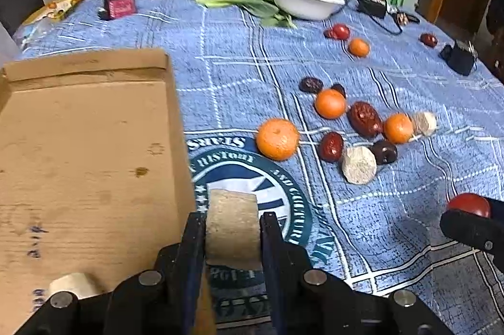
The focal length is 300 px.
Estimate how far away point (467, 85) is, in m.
0.419
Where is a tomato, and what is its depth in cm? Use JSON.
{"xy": [468, 204], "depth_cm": 13.3}
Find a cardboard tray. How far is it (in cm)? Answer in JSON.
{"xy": [65, 156], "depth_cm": 22.3}
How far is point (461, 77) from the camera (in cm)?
44.0
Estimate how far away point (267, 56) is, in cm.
38.6
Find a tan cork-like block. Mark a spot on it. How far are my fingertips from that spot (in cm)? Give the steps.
Where the fingertips would meet: pixel (231, 220), depth ≈ 13.1 cm
Tan cork-like block: pixel (232, 228), depth ≈ 11.2 cm
Forward = object depth − fingertip depth = 11.2 − 13.1 = -1.9 cm
Right of the fingertips ≈ 0.0 cm
Down from the fingertips ≈ -0.2 cm
Straight-line distance = √(forward² + right² + down²) = √((-1.9)² + 0.0² + (-0.2)²) = 1.9 cm
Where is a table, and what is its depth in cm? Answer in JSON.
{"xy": [449, 89], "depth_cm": 39.1}
